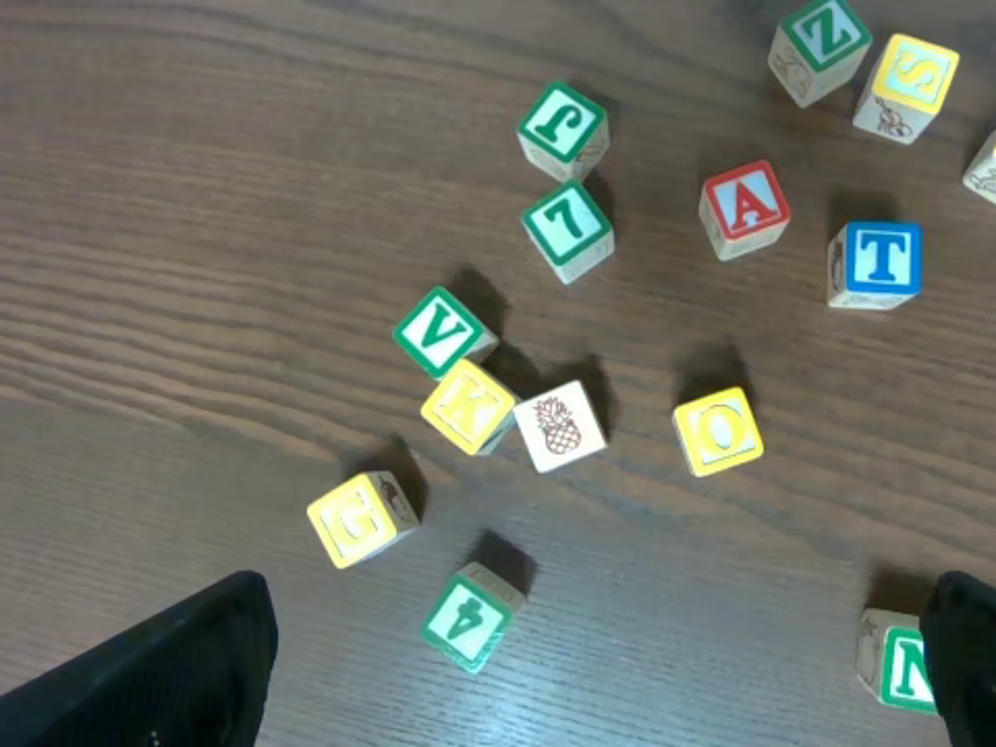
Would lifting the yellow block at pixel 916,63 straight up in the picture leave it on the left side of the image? no
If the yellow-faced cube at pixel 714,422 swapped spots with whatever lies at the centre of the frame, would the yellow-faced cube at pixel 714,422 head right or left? left
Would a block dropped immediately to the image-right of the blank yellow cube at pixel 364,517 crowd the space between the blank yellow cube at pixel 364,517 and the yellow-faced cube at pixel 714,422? yes
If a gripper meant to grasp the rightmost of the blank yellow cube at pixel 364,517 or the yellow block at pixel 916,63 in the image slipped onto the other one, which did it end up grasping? the blank yellow cube
